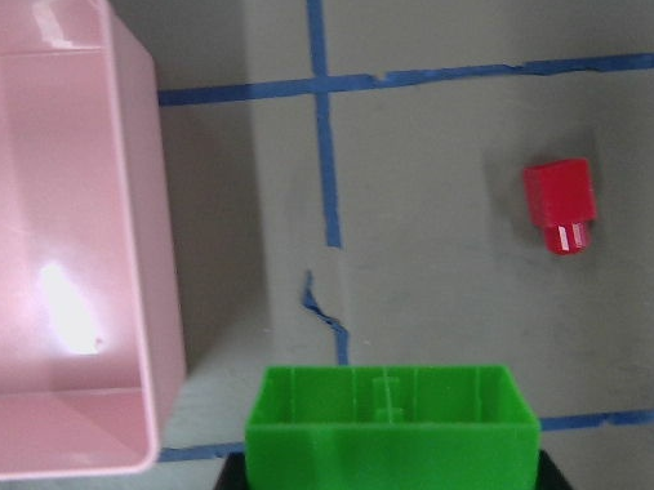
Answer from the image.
[INFO] the spot at (75, 254) distance from lens: 37.5cm.
[INFO] the spot at (626, 230)–the spot at (165, 83) distance: 29.6cm.
[INFO] measured distance the spot at (409, 298) to the spot at (61, 148): 23.1cm.
